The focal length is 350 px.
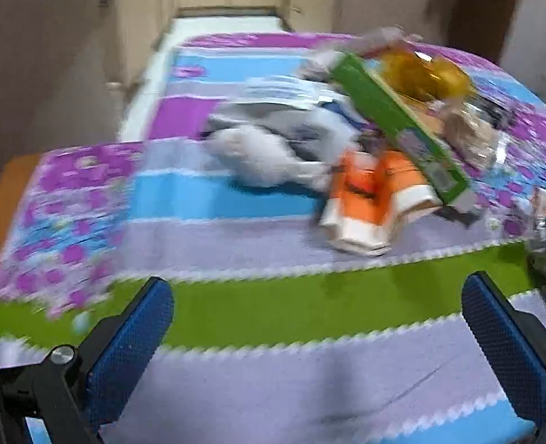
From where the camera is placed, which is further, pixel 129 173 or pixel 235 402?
pixel 129 173

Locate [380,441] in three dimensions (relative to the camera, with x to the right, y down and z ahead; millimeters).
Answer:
(48, 110, 141)

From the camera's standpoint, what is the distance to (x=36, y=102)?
1.583 feet

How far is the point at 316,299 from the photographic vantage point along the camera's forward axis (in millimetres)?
197

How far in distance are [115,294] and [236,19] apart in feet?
8.53

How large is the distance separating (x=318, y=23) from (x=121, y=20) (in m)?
0.84

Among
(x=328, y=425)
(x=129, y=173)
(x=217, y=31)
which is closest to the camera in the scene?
(x=328, y=425)

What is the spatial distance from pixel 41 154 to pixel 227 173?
28.1cm

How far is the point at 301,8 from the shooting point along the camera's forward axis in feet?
5.30

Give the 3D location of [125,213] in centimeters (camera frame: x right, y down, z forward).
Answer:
(-10.6, -0.4, 23.3)

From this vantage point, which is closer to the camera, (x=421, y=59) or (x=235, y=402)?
(x=235, y=402)

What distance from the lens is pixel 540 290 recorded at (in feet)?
0.64

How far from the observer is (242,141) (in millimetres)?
233

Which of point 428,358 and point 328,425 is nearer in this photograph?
point 328,425

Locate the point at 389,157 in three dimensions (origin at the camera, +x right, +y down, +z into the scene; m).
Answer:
(0.085, -0.047, 0.242)

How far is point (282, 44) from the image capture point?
1.559 feet

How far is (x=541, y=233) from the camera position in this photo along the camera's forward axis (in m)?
0.19

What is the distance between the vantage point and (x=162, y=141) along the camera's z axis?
0.947ft

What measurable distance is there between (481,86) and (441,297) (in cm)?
40.9

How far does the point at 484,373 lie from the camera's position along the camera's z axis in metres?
0.16

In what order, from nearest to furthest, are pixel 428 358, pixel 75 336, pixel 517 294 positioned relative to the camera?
pixel 428 358
pixel 517 294
pixel 75 336

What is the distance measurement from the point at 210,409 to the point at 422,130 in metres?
0.23

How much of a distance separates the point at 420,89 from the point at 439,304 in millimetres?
212
